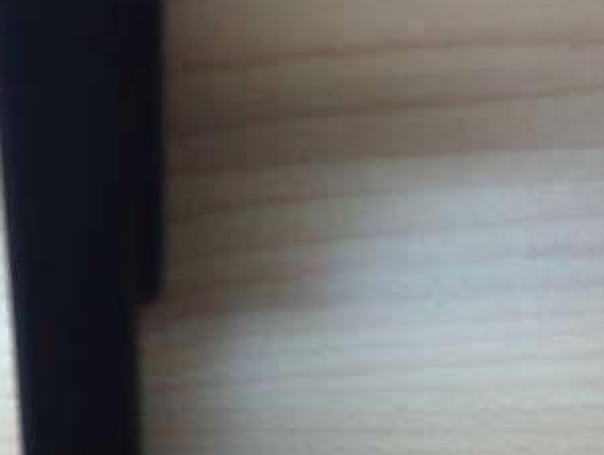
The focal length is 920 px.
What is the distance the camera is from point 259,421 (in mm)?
162

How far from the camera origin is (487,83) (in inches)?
5.81

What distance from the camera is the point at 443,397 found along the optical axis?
6.38 inches

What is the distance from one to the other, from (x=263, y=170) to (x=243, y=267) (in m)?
0.017

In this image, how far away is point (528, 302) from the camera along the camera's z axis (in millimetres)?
158

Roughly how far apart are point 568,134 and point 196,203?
0.059m

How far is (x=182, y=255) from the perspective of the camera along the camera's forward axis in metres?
0.153

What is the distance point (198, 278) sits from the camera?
0.506 ft

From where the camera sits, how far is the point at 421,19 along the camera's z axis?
14.5cm

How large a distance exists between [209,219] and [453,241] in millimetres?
40

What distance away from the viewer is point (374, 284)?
15.6 centimetres

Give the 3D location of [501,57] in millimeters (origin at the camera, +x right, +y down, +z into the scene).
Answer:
(30, -25, 147)

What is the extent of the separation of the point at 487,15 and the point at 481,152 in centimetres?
2.0

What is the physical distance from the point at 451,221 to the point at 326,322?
0.026 metres

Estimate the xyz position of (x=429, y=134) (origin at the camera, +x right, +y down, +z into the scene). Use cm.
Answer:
(2.0, -1.4, 14.9)

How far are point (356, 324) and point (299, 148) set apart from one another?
0.032 meters

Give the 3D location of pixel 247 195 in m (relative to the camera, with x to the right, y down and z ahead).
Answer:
(-0.009, -0.005, 0.151)

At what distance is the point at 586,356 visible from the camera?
6.33 inches
